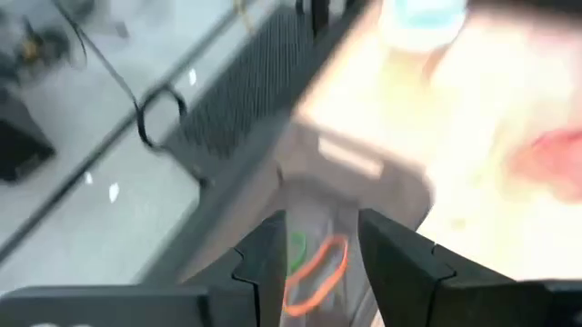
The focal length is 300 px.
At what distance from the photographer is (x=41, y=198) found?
1.340 m

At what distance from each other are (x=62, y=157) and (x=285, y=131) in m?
1.658

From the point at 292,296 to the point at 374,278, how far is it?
0.180 meters

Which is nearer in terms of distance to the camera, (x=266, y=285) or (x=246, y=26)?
(x=266, y=285)

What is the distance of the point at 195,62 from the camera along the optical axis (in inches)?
66.52

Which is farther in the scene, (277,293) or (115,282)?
(115,282)

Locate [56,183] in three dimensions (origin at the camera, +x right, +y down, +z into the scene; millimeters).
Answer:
(-1117, 78, 1374)

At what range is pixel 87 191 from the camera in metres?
1.335

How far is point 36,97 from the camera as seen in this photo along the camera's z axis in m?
1.674

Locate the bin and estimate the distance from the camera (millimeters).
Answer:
[365,168], 239 millimeters

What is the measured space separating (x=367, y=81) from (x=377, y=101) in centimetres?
3.3

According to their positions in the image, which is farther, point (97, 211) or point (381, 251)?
point (97, 211)

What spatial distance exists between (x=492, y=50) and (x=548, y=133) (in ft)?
0.416

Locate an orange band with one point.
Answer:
(320,269)

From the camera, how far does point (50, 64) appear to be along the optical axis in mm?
1807

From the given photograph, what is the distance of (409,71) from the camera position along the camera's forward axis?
1.172 feet

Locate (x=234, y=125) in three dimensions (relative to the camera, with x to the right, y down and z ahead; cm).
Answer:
(-13.9, -9.6, 69.1)

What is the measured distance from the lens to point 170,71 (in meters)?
1.675

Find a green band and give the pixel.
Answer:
(297, 245)

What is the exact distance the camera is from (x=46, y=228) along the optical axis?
4.143ft
